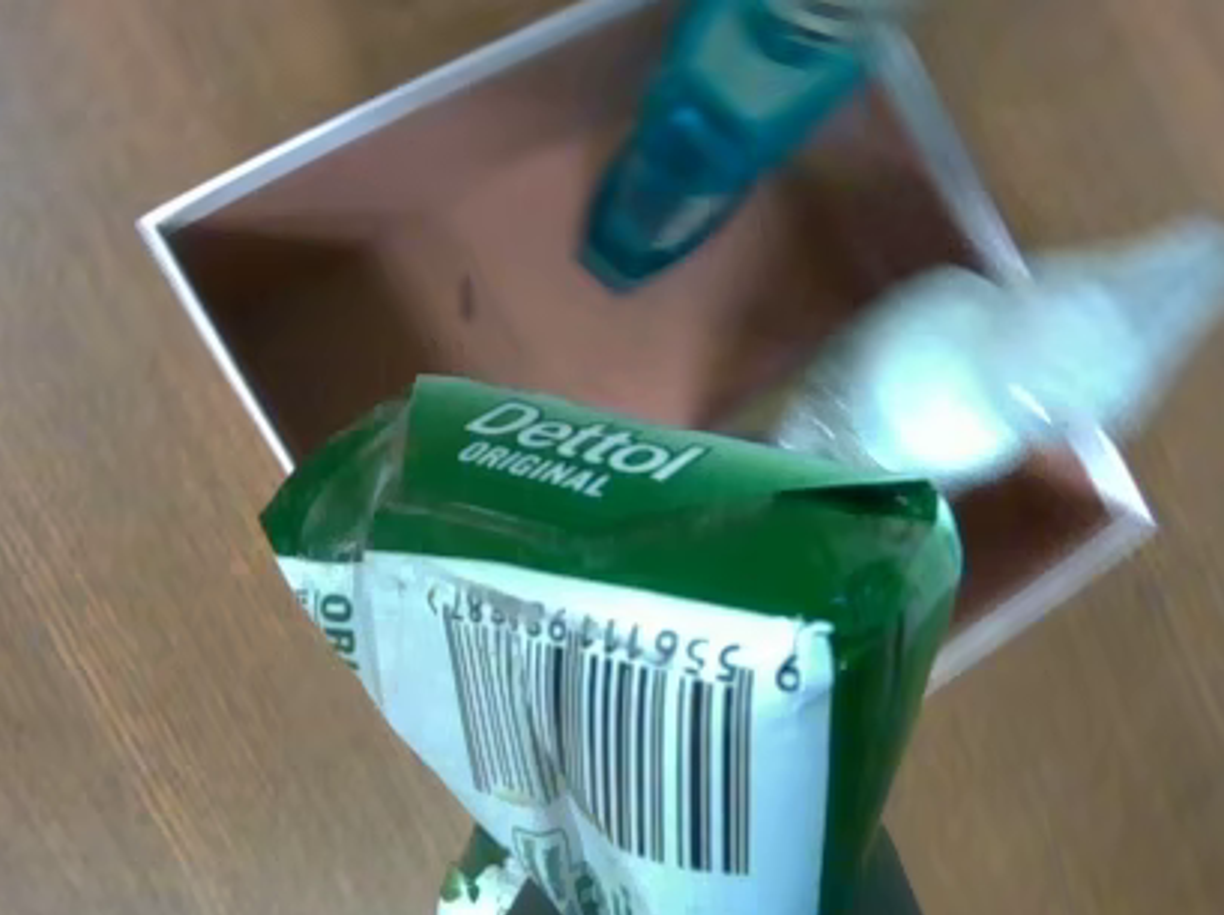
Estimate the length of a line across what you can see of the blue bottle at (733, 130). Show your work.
Real size ≈ 3.2 cm
Edge pixels: (664, 65), (771, 166)
Size in the image = √((771 − 664)² + (166 − 65)²) = 147 px
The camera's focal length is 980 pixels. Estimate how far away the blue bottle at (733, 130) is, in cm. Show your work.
Distance = focal length × real size / size in the image = 980 × 3.2 / 147 = 21.3 cm
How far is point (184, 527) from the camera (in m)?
0.297
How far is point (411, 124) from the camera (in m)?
0.235
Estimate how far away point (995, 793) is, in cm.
35.9
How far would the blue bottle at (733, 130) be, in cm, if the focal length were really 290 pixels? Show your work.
Distance = focal length × real size / size in the image = 290 × 3.2 / 147 = 6.3 cm
